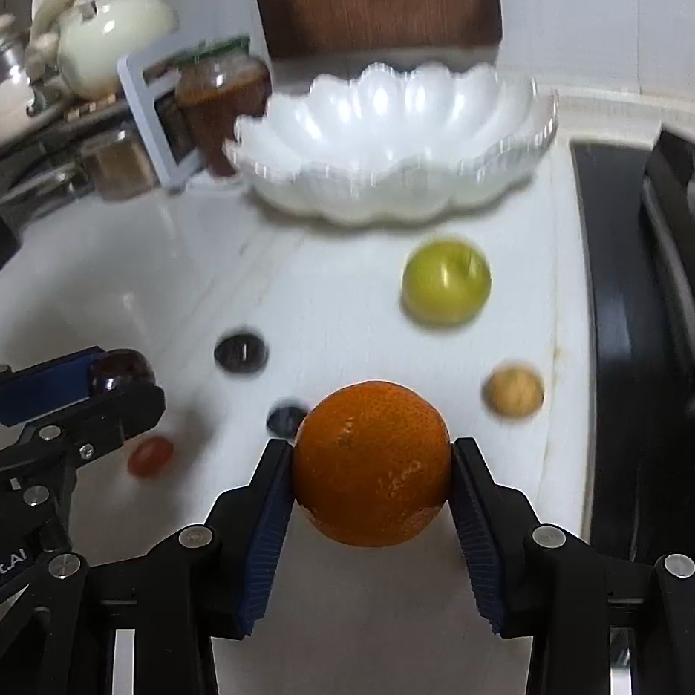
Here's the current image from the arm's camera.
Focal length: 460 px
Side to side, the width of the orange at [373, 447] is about 4.0 centimeters.
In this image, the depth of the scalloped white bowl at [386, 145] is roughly 43.5 centimeters.
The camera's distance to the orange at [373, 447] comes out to 10.7 centimeters.
